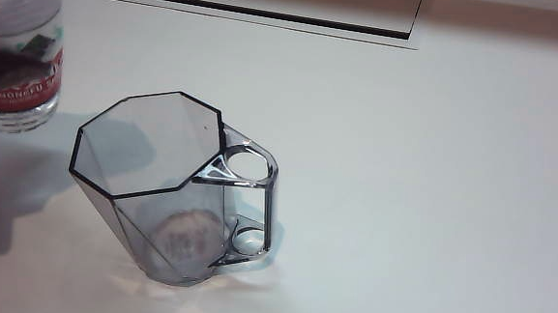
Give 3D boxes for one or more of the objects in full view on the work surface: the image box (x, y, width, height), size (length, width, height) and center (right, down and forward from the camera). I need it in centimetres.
1. clear plastic mug: [69, 92, 209, 193]; [9.8, 7.2, 10.1]; [-5.4, 2.5, 26.9] cm

